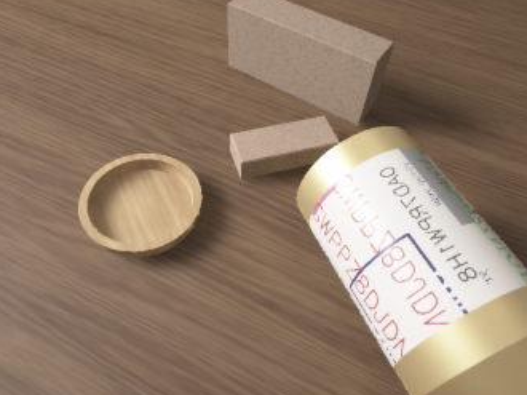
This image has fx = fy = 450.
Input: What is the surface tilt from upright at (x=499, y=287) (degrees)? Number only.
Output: 89
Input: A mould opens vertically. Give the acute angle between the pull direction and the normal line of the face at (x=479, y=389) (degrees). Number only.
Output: 57
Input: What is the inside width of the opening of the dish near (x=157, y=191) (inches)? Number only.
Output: 2.3
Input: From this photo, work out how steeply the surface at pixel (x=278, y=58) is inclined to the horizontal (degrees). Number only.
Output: 90
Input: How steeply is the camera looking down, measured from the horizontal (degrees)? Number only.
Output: 53
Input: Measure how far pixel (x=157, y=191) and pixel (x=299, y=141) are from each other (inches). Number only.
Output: 3.5
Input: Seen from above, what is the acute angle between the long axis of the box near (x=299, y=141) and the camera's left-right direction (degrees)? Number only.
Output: 18
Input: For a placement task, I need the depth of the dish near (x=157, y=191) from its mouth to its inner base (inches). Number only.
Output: 0.3
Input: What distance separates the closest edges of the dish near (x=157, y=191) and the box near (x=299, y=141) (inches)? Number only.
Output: 1.0
